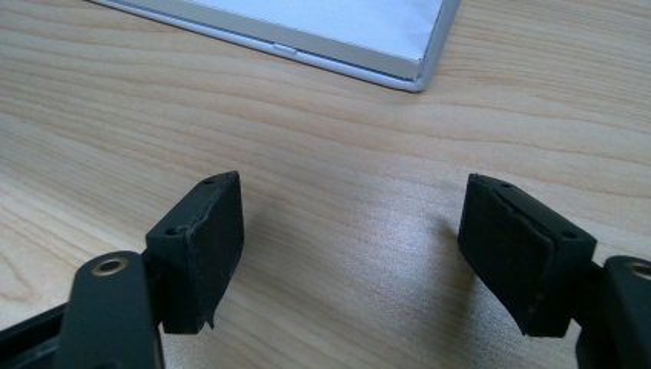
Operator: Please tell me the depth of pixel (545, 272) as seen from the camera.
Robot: 6.3cm.
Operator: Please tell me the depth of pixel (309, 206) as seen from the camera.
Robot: 11.0cm.
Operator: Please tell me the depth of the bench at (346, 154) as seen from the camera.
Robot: 12.0cm.
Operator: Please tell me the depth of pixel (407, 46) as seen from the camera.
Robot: 12.3cm.
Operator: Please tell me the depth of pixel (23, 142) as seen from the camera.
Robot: 12.2cm.
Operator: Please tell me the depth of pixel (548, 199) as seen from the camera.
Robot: 11.2cm.
